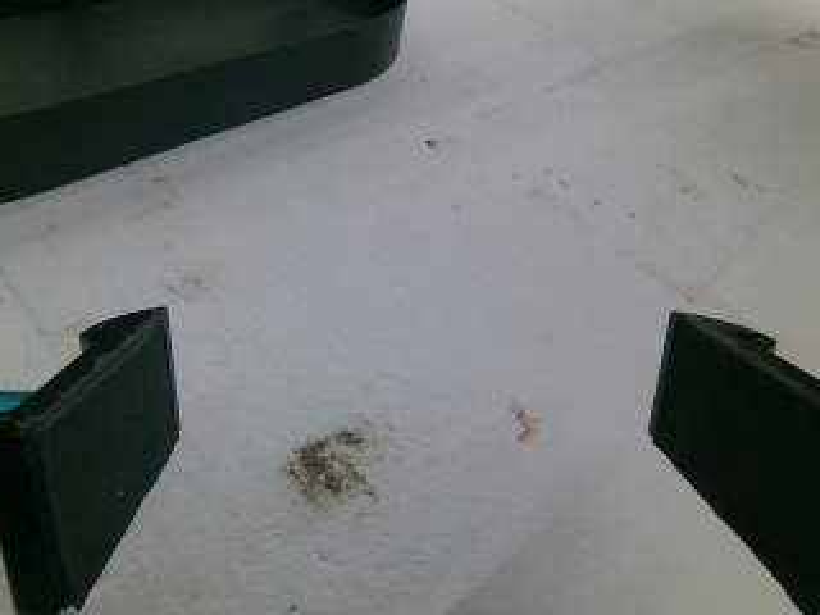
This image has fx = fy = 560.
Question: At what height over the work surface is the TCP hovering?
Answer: approx. 4.6cm

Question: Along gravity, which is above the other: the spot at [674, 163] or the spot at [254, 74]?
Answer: the spot at [254, 74]

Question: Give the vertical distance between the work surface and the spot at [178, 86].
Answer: approx. 2.5cm

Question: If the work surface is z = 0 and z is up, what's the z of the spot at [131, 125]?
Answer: approx. 1.6cm

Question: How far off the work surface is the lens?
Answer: approx. 13.4cm

